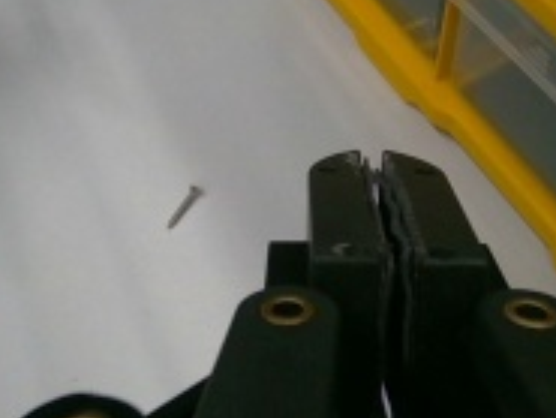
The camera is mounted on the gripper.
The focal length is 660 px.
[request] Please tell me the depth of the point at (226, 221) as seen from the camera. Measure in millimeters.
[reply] 325 mm.
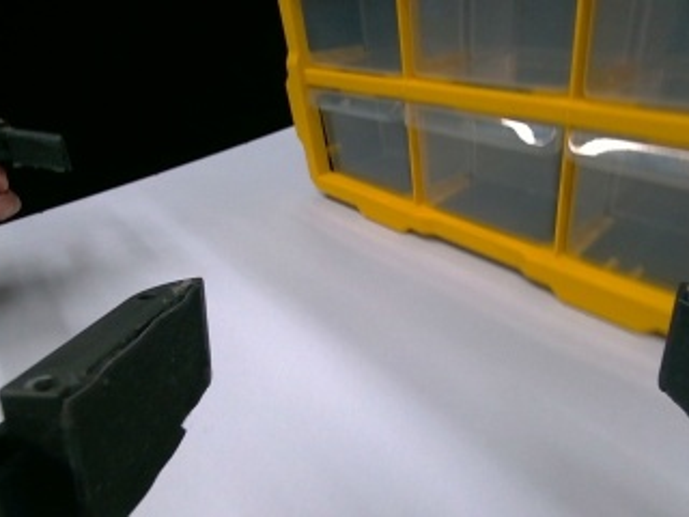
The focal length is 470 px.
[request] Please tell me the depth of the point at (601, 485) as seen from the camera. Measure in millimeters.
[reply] 181 mm.
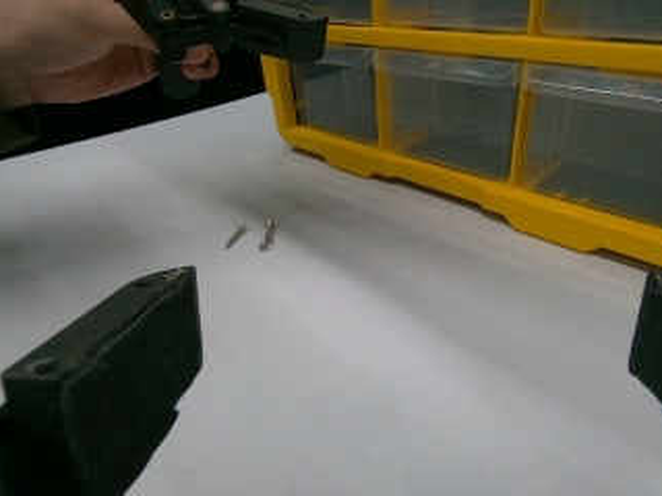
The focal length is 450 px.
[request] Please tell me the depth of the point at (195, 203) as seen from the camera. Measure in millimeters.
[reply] 387 mm.
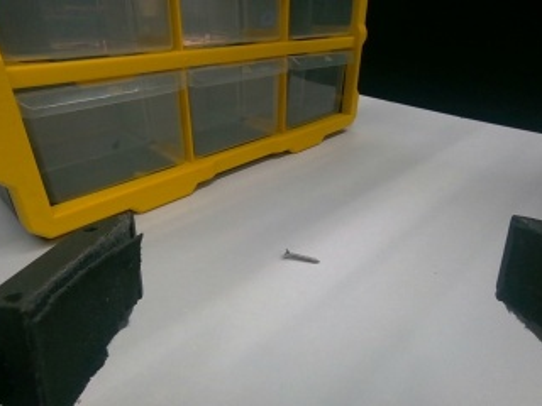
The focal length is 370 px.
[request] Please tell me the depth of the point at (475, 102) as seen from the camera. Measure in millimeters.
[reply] 539 mm.
